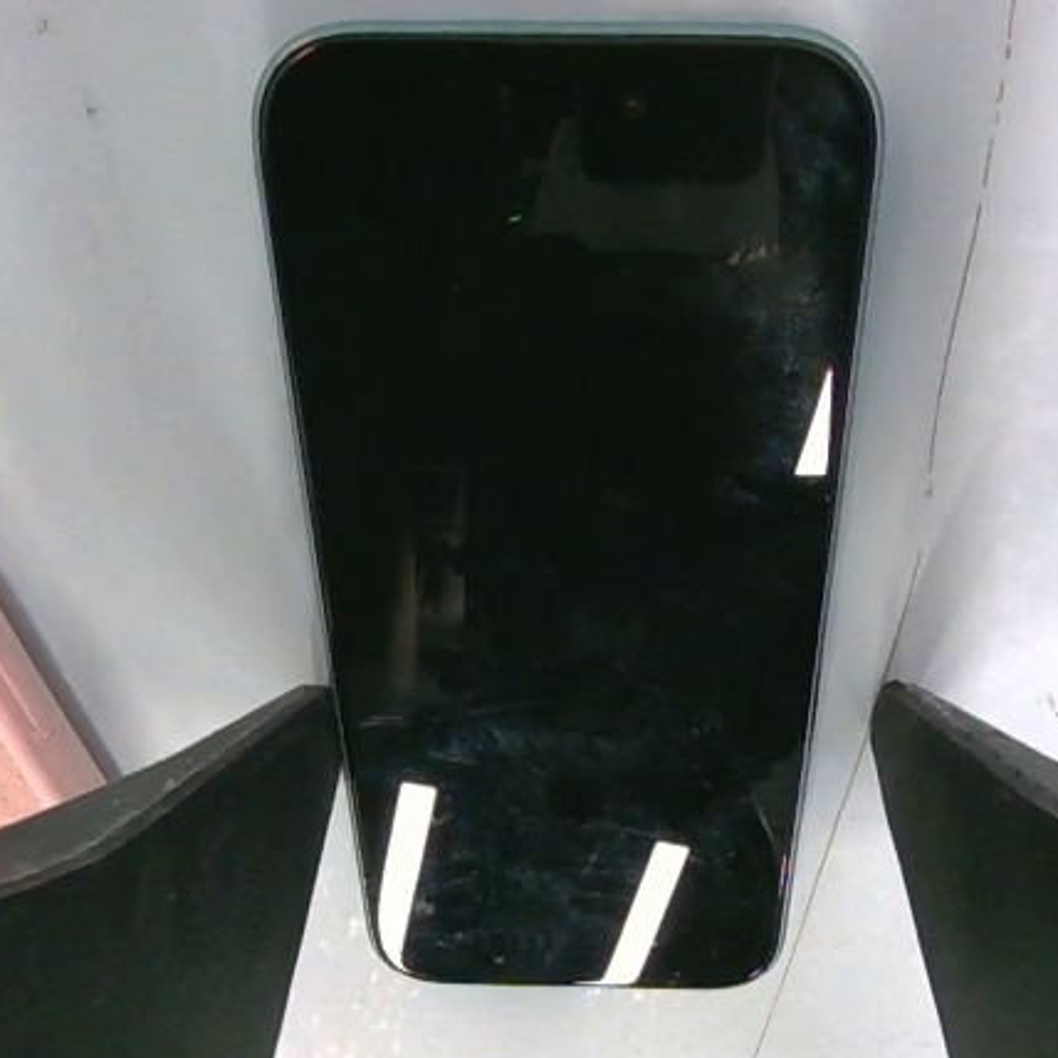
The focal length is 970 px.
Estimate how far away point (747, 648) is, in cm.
14.1
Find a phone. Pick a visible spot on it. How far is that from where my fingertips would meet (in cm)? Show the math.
Where the fingertips would meet: at (604, 709), depth ≈ 14.9 cm
Phone: at (572, 495), depth ≈ 13.2 cm
Forward = object depth − fingertip depth = 13.2 − 14.9 = -1.7 cm
Right of the fingertips ≈ -0.4 cm
Down from the fingertips ≈ -3.1 cm
Total distance = √(forward² + right² + down²) = √((-1.7)² + (-0.4)² + (-3.1)²) = 3.6 cm
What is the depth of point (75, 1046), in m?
0.076
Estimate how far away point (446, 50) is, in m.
0.108
